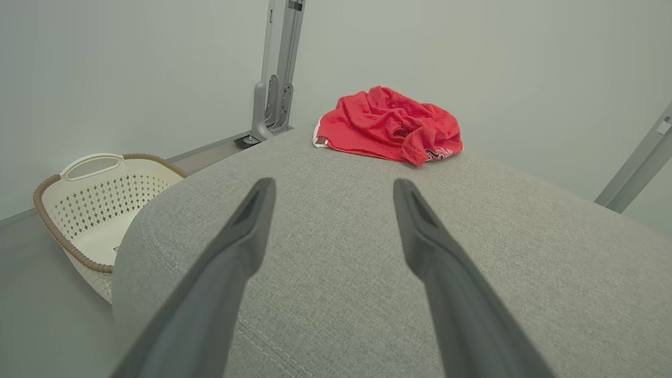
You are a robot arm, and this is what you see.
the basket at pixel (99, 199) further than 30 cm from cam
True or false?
true
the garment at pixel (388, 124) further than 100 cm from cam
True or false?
false
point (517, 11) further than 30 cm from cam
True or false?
true
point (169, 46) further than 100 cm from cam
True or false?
false
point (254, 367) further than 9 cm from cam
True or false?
true
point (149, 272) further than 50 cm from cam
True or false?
false
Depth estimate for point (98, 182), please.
57.8 cm
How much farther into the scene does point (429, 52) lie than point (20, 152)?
31.7 cm
